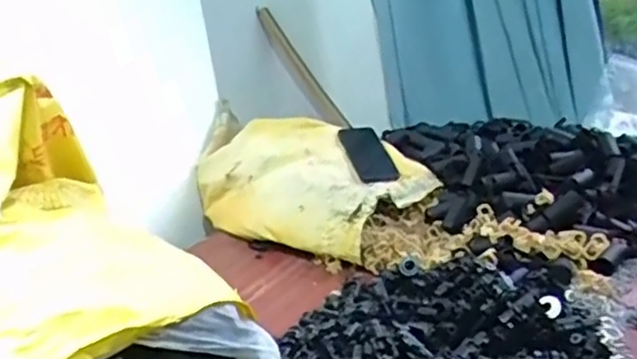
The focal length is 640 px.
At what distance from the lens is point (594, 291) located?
0.888 metres

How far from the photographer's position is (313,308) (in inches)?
37.86

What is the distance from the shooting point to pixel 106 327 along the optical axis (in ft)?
2.110

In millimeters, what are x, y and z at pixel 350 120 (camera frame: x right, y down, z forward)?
(105, -195, 2125)

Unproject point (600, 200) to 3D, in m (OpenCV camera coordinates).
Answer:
(0.502, 0.037, 1.144)

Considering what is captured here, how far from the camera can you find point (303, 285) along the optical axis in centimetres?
106.3

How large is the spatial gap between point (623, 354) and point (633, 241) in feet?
0.930

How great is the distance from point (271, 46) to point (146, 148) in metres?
0.646

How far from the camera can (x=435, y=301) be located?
31.21 inches

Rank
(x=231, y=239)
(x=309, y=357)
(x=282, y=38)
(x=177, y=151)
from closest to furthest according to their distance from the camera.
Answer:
(x=309, y=357)
(x=231, y=239)
(x=177, y=151)
(x=282, y=38)

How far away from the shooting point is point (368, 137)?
1.328 metres

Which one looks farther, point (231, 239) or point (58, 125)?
point (231, 239)

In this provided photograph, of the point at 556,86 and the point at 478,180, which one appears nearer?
the point at 478,180

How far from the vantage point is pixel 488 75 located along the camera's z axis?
1.776 metres

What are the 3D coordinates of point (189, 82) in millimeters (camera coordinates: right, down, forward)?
(-301, -226, 1498)

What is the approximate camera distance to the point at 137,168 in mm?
1613

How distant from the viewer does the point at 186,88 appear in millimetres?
1508

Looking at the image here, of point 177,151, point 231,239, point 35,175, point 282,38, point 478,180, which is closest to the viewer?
point 35,175

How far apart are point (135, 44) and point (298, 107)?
71.0 centimetres

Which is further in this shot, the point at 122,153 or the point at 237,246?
the point at 122,153

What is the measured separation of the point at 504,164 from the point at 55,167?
763 millimetres

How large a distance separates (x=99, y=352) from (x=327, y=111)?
4.990ft

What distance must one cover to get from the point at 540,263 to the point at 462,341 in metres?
0.240
